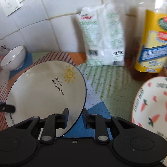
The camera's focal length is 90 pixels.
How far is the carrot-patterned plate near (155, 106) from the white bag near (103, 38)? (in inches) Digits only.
7.0
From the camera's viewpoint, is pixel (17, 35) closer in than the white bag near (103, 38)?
No
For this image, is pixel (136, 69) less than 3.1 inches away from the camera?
No
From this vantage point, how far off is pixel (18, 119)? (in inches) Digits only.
6.2
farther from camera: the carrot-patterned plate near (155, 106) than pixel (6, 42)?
No
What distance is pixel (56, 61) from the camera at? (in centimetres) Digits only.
22.4
